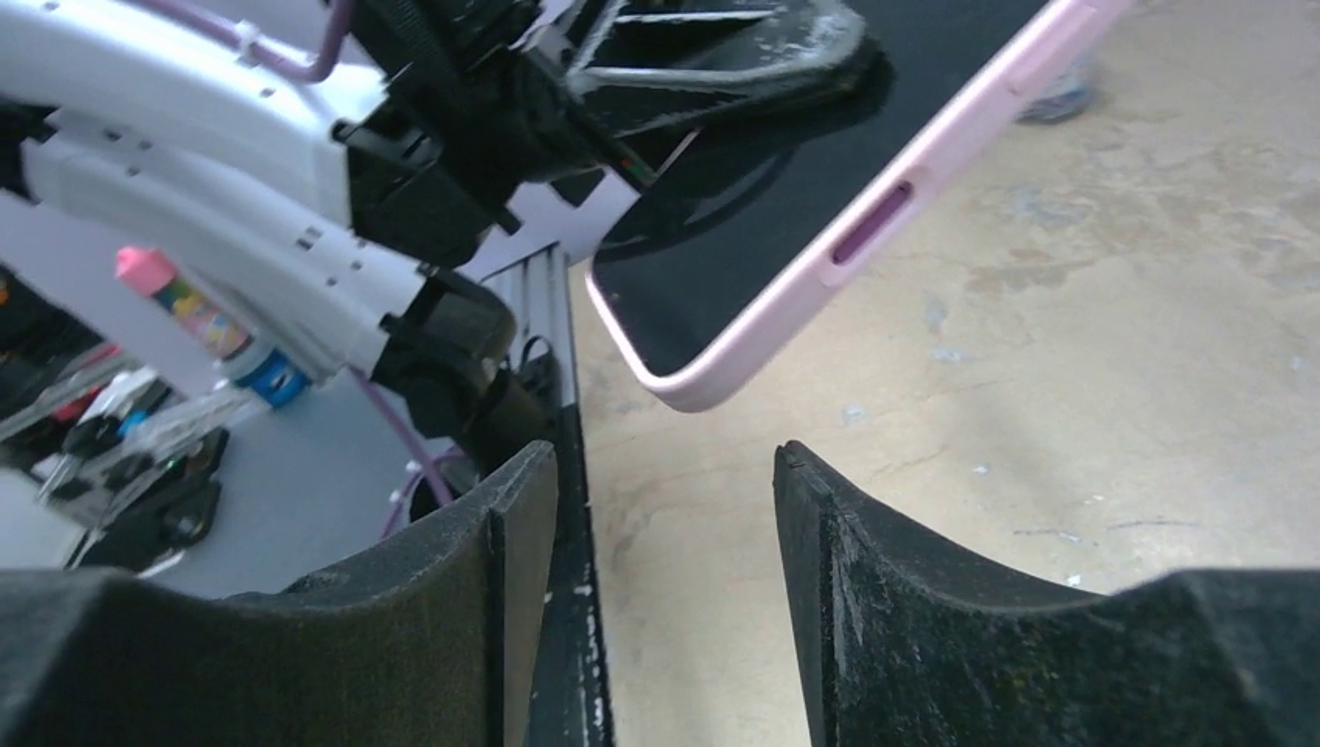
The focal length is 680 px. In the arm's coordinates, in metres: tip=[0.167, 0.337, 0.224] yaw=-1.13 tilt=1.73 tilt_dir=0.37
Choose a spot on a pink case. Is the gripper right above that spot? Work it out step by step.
Pink case: pixel (716, 380)
Where the gripper would land: below the picture
Gap right in the picture ≈ 0.019 m
Gap up in the picture ≈ -0.004 m
Picture right, in the arm's axes = (cos(yaw), sin(yaw)) = (cos(-1.13), sin(-1.13)) = (0.427, -0.904)
Picture up, in the arm's axes = (-sin(yaw), cos(yaw)) = (0.904, 0.427)
Move = gap right × picture right + gap up × picture up = 0.019 × (0.427, -0.904) + (-0.004) × (0.904, 0.427) = (0.004, -0.019) m
New position = tip + move = (0.167, 0.337) + (0.004, -0.019) = (0.171, 0.318) m
Length of the move = √(0.004² + (-0.019)²) = 0.019 m
Lined up (within 0.02 m)? 0.019 < 0.02, so yes
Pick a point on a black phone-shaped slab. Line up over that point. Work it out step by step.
Black phone-shaped slab: pixel (768, 175)
Where the gripper would land: below the picture
Gap right in the picture ≈ 0.040 m
Gap up in the picture ≈ 0.036 m
Picture right, in the arm's axes = (cos(yaw), sin(yaw)) = (cos(-1.13), sin(-1.13)) = (0.427, -0.904)
Picture up, in the arm's axes = (-sin(yaw), cos(yaw)) = (0.904, 0.427)
Move = gap right × picture right + gap up × picture up = 0.040 × (0.427, -0.904) + 0.036 × (0.904, 0.427) = (0.050, -0.021) m
New position = tip + move = (0.167, 0.337) + (0.050, -0.021) = (0.217, 0.316) m
Length of the move = √(0.050² + (-0.021)²) = 0.054 m
Lined up already (within 0.02 m)? 0.054 ≥ 0.02, so no
